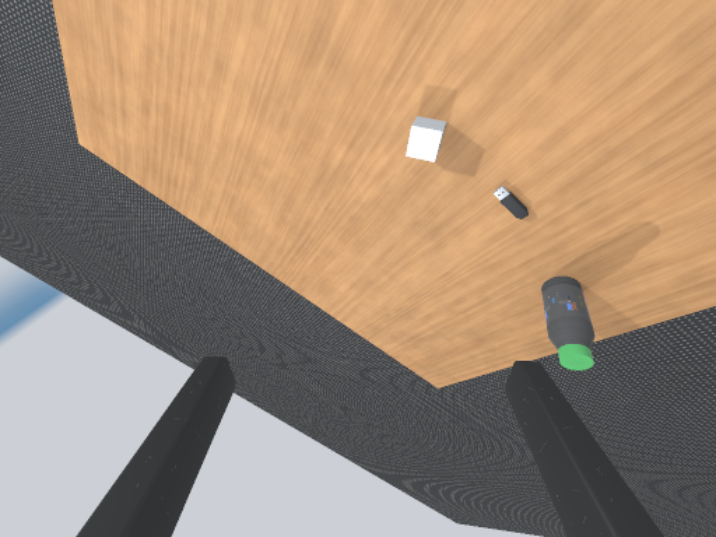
Q1. Suppose you drive the end effector forward by 13 centimetres. Would you still come up short of the USB stick?
A1. Yes.

Q2. whats the distance to the point at 504,118 from the gripper fingers
Don't use digits.
A2. Thirty centimetres.

Q3. Does the bottle lie on the left-hand or right-hand side of the gripper?
A3. Right.

Q4. How far off is the bottle from whoever took this picture? Don't use digits.
A4. Thirty-three centimetres.

Q5. Robot self-check: advance 50 centimetres in gripper direction; still short of the cube?
A5. No.

